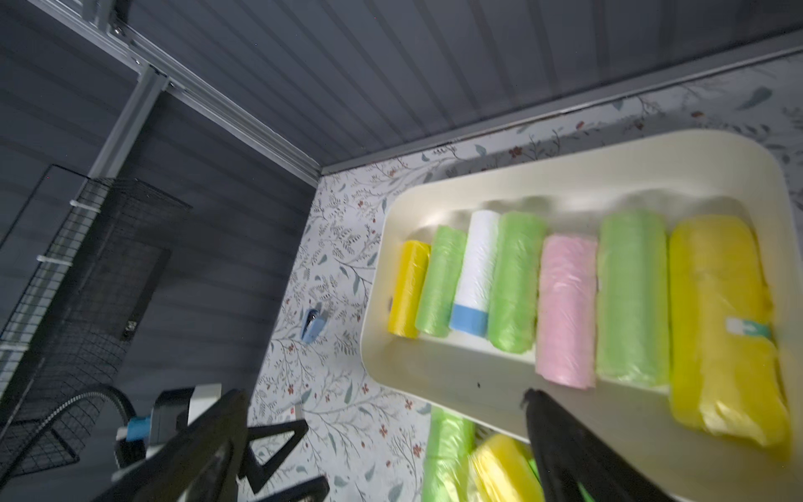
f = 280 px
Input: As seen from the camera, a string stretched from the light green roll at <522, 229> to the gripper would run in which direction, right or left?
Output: left
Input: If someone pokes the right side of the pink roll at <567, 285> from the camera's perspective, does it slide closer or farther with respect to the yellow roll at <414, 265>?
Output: closer
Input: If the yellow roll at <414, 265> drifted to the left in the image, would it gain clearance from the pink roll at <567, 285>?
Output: yes
